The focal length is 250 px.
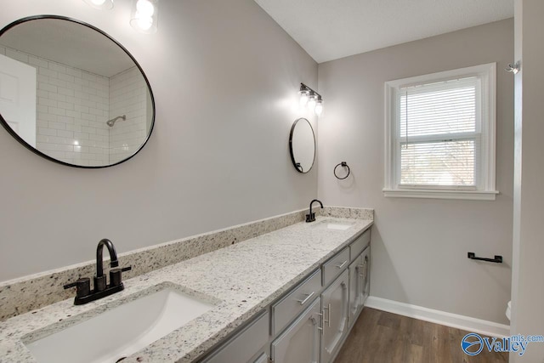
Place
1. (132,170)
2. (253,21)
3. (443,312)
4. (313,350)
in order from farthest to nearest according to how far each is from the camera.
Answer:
(443,312) > (253,21) > (313,350) > (132,170)

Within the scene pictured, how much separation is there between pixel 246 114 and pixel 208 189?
0.63m

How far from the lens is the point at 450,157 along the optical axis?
229cm

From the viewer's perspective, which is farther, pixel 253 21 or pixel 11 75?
pixel 253 21

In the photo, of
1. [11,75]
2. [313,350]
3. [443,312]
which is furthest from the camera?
[443,312]

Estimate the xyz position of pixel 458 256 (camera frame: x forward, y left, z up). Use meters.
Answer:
(2.25, -1.65, -0.66)

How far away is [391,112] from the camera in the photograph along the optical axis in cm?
251

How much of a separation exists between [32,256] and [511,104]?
3078 mm

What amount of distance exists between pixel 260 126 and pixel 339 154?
116cm

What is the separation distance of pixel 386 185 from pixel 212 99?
6.13 feet

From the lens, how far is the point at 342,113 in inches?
108

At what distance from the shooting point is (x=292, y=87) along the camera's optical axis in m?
2.39

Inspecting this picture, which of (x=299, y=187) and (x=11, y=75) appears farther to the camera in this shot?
(x=299, y=187)

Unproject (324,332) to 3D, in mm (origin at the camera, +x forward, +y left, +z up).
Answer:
(1519, -313, -905)

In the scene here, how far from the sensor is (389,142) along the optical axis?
2506 millimetres

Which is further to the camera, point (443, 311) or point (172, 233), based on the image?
point (443, 311)

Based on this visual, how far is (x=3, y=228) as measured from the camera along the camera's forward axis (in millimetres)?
799

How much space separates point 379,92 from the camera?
8.36 ft

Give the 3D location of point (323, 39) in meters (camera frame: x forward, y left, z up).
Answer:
(2.39, -0.49, 1.34)

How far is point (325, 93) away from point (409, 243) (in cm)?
179

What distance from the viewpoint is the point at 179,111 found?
4.39 feet

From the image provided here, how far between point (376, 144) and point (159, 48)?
2.10 meters

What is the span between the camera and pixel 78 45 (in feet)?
3.14
